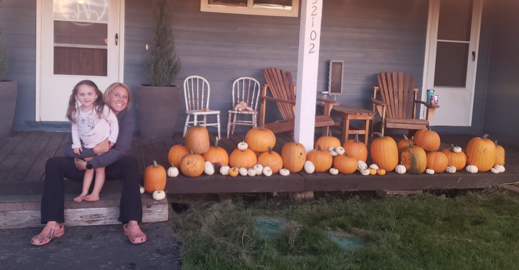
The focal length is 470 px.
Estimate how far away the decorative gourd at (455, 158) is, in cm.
397.1
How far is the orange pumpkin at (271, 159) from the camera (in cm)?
368.2
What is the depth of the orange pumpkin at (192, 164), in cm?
343.8
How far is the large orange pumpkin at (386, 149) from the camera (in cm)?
383.0
